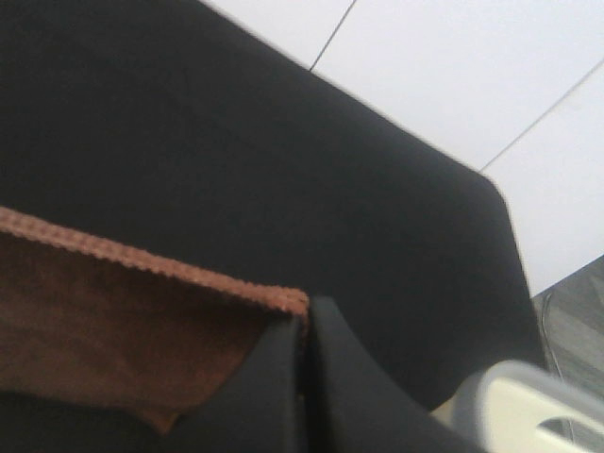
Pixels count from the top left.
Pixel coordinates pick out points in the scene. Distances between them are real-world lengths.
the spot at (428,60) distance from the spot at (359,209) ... 31.4 cm.
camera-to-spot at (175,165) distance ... 43.6 cm.
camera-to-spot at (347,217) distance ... 53.6 cm.
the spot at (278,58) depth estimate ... 65.2 cm.
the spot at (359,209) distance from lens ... 55.8 cm.
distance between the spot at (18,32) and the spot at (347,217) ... 36.5 cm.
